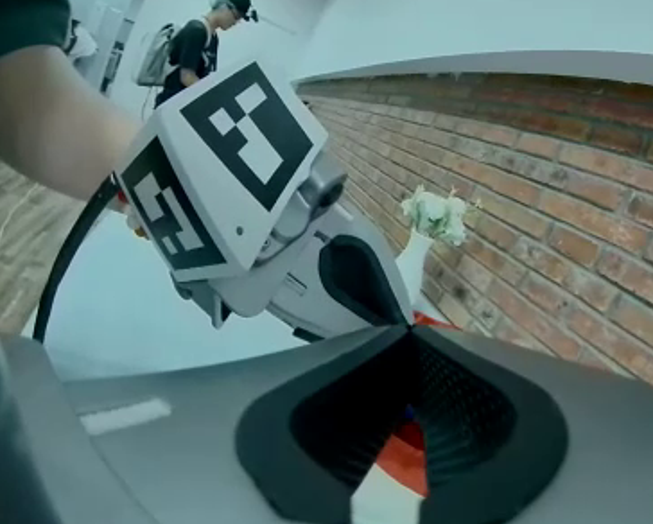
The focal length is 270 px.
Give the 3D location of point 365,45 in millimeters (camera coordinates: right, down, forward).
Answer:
(137, -1141, 1166)

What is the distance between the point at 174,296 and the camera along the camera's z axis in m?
0.495

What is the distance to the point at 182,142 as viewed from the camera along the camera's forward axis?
8.3 centimetres

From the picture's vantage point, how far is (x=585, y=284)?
1.178 ft

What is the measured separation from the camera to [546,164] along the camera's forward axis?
1.411 ft

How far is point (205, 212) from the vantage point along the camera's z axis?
0.090 metres

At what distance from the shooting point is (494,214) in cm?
56.1

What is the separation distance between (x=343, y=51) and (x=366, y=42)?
423mm

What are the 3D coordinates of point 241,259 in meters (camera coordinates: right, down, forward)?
(-0.029, 0.000, 0.097)

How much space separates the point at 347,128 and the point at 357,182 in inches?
19.51

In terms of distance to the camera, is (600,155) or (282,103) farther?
(600,155)

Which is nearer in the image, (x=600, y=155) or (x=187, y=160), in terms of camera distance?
(x=187, y=160)

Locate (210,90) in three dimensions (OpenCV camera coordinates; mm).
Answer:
(-47, -60, 91)

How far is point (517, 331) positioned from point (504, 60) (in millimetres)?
644

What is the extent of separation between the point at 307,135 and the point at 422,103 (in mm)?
980

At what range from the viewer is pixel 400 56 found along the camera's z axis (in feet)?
2.657

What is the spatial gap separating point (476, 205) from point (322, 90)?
2253mm

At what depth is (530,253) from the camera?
0.471 meters

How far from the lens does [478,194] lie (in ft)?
2.002

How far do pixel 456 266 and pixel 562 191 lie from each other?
1.090 feet

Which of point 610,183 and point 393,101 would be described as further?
point 393,101

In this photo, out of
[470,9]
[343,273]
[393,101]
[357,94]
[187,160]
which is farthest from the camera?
[357,94]

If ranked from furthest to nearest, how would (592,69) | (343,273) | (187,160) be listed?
1. (592,69)
2. (343,273)
3. (187,160)
